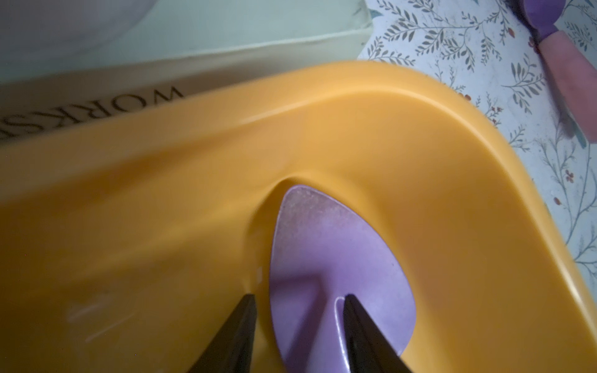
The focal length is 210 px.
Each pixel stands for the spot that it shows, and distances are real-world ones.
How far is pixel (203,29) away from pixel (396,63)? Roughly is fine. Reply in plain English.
About 5 inches.

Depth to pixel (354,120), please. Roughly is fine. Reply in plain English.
Depth: 3 inches.

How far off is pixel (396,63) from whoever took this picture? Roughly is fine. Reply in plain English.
It's roughly 6 inches from the lens.

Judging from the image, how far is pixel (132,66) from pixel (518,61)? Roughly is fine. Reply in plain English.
Looks like 12 inches.

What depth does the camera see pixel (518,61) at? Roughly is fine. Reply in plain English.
Roughly 8 inches.

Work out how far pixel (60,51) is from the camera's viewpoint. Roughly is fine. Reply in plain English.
Close to 2 inches.

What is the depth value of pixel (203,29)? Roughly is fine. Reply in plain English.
Around 3 inches.

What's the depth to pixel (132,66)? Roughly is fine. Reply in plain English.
About 3 inches.

